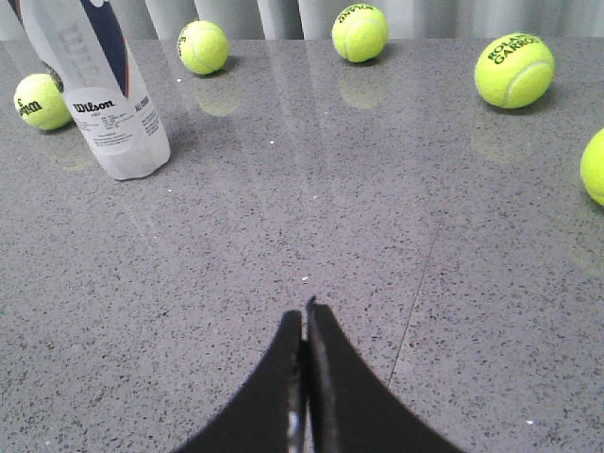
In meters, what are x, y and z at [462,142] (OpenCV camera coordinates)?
(0.139, -0.066, 0.411)

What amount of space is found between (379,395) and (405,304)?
0.732 feet

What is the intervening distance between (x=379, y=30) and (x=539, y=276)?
1.172 feet

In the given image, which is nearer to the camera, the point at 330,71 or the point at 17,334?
the point at 17,334

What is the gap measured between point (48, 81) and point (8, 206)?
0.17 m

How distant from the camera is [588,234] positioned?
308 millimetres

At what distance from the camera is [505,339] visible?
262mm

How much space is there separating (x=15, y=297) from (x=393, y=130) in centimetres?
35.3

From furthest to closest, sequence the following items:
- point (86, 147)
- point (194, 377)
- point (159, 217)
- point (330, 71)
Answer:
1. point (330, 71)
2. point (86, 147)
3. point (159, 217)
4. point (194, 377)

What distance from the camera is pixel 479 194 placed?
0.35 meters

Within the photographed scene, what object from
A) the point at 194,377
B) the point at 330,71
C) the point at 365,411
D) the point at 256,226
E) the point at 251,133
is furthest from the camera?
the point at 330,71

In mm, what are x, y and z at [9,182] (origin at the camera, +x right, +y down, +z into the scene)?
(-322, -37, 508)

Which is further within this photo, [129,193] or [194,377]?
[129,193]

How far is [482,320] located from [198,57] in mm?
482

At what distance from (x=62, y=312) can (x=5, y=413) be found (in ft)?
0.25

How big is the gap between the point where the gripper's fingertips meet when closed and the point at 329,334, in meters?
0.02

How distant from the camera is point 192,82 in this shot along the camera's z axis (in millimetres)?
628

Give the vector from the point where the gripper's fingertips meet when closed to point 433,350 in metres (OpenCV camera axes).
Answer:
(0.072, 0.045, 0.147)

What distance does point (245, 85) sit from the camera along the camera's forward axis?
59.1cm

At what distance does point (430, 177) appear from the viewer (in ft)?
1.25

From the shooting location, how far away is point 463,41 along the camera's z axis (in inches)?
22.27

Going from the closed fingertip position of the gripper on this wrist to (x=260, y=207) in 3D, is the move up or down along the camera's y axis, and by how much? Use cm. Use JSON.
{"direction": "up", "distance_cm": 4.0}

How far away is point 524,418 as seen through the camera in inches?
9.00

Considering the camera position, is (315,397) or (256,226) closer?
(315,397)

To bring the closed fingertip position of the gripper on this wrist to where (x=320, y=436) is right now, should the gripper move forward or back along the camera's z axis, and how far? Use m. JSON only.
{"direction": "back", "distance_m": 0.035}

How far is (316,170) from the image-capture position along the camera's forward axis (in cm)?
42.0

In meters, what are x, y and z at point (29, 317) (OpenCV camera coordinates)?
(-0.204, 0.075, 0.344)
